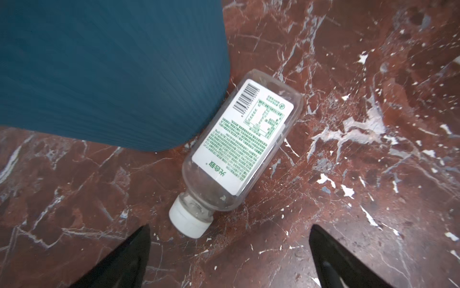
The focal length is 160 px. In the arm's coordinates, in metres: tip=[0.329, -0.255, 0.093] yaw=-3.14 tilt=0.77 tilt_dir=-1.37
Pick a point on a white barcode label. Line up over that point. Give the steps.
White barcode label: at (248, 95)
Spot straight below the gripper: (241, 218)
Error right in the picture ≈ 0.014 m
Error up in the picture ≈ 0.108 m
Picture right, in the arm's axes = (cos(yaw), sin(yaw)) = (cos(-3.14), sin(-3.14)) = (-1.000, -0.002)
Picture up, in the arm's axes = (-sin(yaw), cos(yaw)) = (0.002, -1.000)
Move = error right × picture right + error up × picture up = 0.014 × (-1.000, -0.002) + 0.108 × (0.002, -1.000) = (-0.014, -0.108) m
Target = tip + move = (0.329, -0.255) + (-0.014, -0.108) = (0.315, -0.363) m
Length of the move = √((-0.014)² + (-0.108)²) = 0.109 m
Lined up to begin with (within 0.02 m)? 0.109 ≥ 0.02, so no
